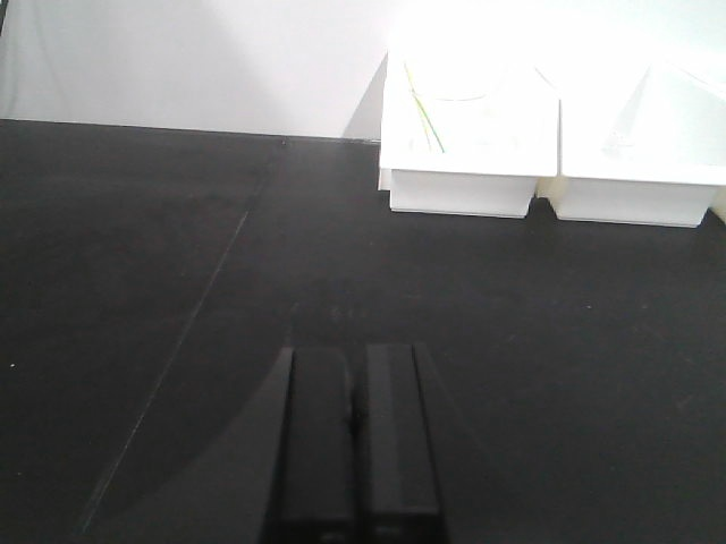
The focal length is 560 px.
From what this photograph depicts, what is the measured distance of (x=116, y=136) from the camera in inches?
27.05

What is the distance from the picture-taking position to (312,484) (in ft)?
0.25

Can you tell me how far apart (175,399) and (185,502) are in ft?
0.89

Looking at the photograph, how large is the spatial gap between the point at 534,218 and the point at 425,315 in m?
0.20

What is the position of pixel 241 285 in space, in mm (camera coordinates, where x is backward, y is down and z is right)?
(-420, 28, -82)

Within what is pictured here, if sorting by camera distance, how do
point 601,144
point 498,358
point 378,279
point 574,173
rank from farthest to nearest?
point 601,144 > point 574,173 > point 378,279 > point 498,358

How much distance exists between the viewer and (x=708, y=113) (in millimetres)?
540

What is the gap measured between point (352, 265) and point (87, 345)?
0.641 ft

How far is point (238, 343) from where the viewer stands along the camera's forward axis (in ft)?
1.19

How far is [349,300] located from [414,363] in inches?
11.96

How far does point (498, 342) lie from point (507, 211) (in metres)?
0.18

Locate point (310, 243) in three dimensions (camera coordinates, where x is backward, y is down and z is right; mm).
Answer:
(-478, -3, -35)

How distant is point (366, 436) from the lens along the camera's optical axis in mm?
85

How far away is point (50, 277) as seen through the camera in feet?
1.39

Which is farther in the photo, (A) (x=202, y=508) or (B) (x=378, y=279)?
(B) (x=378, y=279)

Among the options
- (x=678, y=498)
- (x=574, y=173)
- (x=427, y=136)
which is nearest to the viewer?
(x=678, y=498)

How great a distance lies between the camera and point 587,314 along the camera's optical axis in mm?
403

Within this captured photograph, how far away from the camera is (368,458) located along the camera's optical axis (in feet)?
0.27

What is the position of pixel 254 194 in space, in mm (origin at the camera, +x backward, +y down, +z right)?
(-558, -53, -96)

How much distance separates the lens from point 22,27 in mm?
675

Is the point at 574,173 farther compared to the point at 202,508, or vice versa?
the point at 574,173

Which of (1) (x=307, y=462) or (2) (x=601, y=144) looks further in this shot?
(2) (x=601, y=144)

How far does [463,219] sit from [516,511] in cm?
46.4
